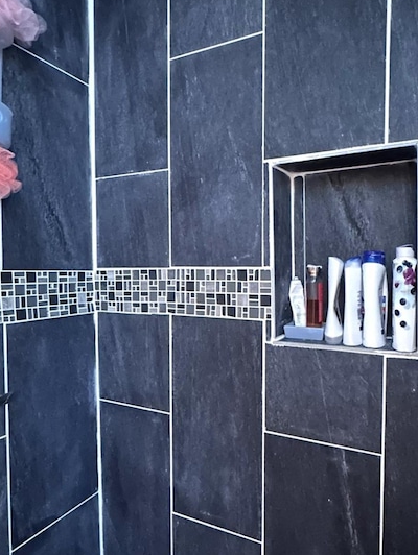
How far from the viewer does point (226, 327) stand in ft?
3.04

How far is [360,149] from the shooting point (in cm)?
74

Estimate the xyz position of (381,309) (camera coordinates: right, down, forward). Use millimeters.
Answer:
(381, 70, 783)

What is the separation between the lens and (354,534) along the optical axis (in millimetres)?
768

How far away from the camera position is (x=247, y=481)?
2.95ft

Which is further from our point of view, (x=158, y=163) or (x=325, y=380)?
(x=158, y=163)

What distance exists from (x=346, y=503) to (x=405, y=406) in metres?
0.26

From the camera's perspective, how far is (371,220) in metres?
0.84

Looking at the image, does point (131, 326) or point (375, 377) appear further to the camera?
point (131, 326)

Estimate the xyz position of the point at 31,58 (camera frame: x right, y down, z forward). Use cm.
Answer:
(-42, -53, 98)

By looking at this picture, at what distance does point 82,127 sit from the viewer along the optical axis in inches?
43.5

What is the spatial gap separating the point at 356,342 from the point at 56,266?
781mm

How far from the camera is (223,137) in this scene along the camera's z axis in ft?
2.99

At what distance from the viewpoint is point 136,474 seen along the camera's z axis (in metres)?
1.09

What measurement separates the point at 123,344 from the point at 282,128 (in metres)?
0.72

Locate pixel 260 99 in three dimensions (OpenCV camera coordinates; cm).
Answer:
(12, -41, 85)

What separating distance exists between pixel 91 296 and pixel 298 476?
2.42 feet

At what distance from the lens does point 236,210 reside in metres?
0.90

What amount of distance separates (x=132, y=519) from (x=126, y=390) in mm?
367

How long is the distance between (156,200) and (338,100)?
20.1 inches

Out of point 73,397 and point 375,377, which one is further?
point 73,397
